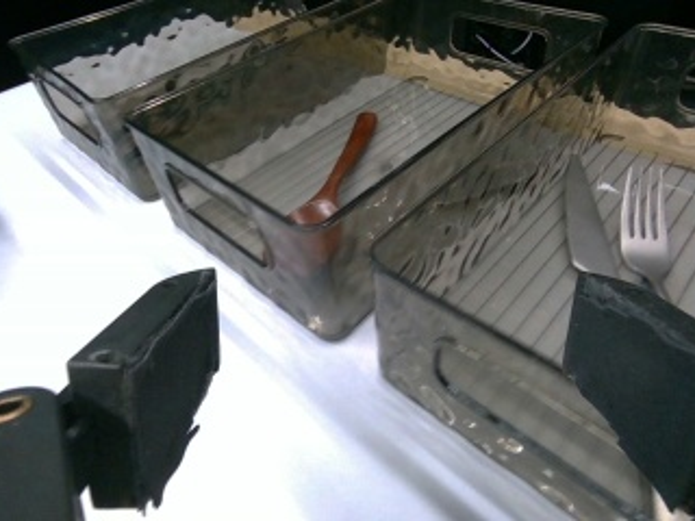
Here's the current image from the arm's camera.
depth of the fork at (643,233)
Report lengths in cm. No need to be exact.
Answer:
26
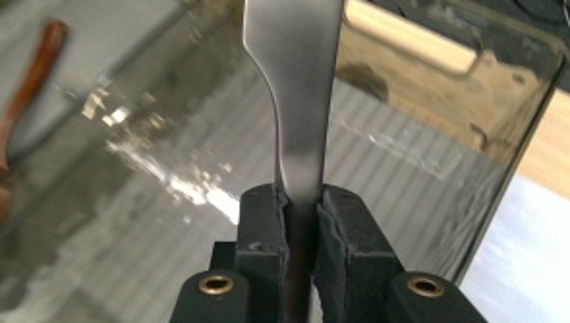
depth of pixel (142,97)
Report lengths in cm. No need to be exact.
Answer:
21
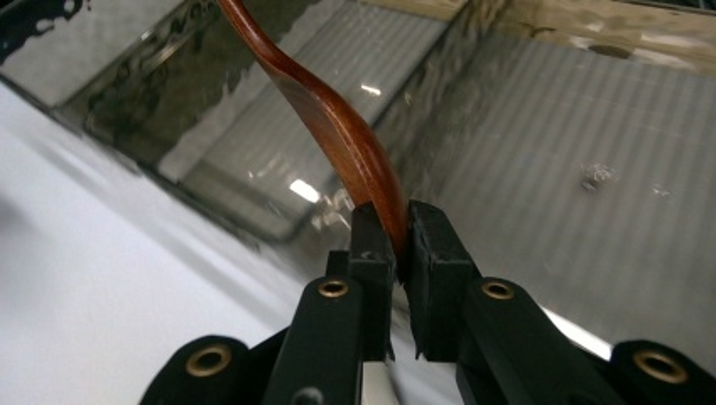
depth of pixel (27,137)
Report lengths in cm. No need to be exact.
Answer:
33
